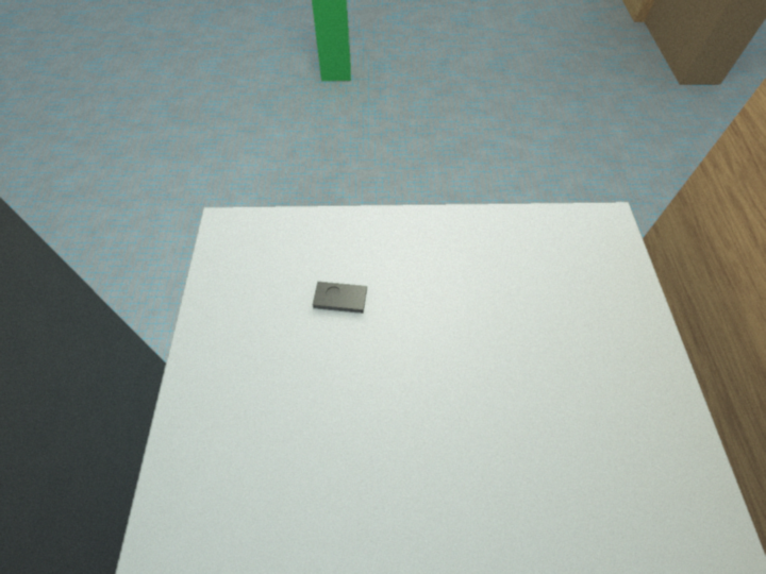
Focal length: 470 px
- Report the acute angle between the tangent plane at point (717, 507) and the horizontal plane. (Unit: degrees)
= 0
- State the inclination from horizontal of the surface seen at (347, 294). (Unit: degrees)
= 0
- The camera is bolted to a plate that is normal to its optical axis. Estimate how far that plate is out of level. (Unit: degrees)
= 32
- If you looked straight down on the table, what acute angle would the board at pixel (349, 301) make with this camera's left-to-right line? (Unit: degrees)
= 6
